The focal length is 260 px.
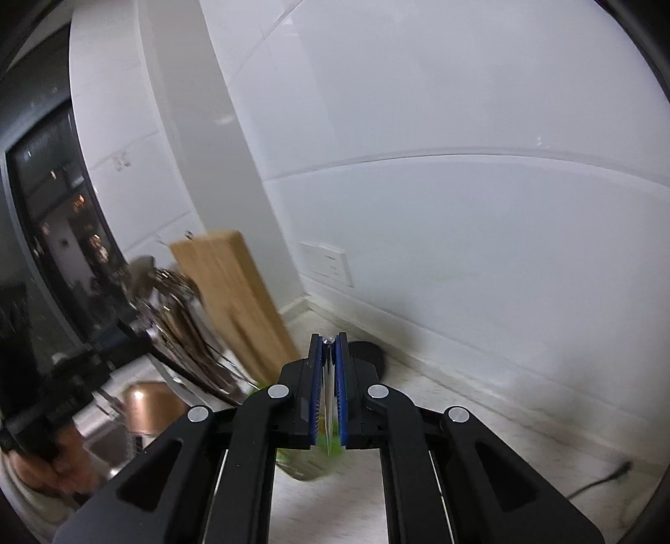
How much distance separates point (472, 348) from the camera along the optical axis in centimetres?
36.8

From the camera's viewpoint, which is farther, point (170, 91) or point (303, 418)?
point (170, 91)

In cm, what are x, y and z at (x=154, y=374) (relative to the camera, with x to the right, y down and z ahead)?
(-62.7, 33.7, 72.2)

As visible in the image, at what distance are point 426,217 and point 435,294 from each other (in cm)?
12.8

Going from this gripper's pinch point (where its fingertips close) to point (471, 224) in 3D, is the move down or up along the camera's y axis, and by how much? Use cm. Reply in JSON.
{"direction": "up", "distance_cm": 10.2}

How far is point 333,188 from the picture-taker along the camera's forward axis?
0.44 meters

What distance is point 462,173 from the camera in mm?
240

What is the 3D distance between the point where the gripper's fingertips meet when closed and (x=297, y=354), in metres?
0.20

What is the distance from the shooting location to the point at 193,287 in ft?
1.24

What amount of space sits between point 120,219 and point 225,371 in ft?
2.14

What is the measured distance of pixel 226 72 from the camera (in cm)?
46.4

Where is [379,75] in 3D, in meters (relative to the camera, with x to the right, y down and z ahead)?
(0.060, -0.248, 0.235)

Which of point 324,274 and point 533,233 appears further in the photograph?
point 324,274

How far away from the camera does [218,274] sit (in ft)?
0.95

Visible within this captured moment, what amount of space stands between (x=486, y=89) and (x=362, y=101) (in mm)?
169

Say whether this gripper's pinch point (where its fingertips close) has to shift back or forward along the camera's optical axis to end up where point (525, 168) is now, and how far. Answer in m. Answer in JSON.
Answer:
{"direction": "forward", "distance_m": 0.048}

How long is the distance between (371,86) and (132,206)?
742mm

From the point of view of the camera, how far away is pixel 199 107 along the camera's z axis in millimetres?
484

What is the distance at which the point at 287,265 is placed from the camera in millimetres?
769

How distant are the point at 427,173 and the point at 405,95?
0.10 metres

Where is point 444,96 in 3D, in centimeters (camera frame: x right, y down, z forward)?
(11.9, -19.1, 19.8)

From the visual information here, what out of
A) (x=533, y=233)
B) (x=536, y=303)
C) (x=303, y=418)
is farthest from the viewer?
(x=536, y=303)

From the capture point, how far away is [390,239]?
400 mm

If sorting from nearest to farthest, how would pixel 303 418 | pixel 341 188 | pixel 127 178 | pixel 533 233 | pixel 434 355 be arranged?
pixel 303 418, pixel 533 233, pixel 341 188, pixel 434 355, pixel 127 178

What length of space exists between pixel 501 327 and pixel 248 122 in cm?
67.2

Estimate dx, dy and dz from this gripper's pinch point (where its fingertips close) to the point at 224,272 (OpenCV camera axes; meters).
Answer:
(-0.121, -0.045, 0.146)

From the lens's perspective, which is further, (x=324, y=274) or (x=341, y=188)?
(x=324, y=274)
